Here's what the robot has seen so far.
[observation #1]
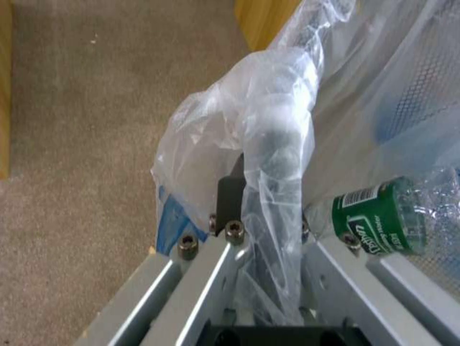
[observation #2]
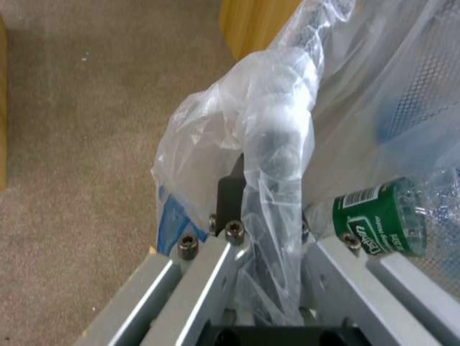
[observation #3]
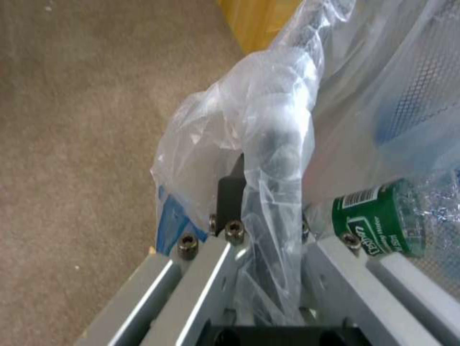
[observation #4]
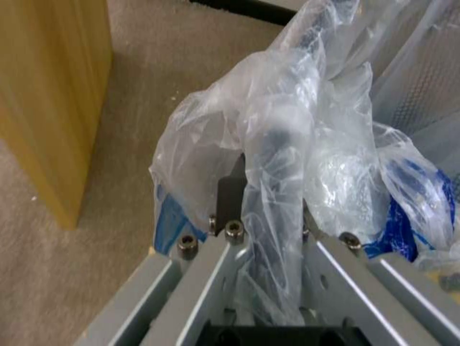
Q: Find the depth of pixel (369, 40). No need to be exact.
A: 157 millimetres
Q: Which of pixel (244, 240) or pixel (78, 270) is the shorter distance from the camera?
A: pixel (244, 240)
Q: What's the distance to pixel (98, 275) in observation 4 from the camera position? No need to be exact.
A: 422 millimetres
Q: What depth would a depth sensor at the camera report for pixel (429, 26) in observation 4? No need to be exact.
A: 155 millimetres
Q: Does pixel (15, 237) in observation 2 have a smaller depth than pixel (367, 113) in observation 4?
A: no
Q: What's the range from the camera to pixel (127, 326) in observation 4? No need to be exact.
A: 64 millimetres
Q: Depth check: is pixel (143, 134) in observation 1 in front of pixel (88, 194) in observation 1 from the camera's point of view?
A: no
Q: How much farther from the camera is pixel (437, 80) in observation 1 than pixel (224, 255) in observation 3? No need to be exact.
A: 84 millimetres
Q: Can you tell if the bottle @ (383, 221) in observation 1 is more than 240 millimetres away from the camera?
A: no
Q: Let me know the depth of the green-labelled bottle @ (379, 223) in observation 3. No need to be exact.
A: 184 millimetres
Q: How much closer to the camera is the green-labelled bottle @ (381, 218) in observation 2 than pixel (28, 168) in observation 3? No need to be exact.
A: 263 millimetres
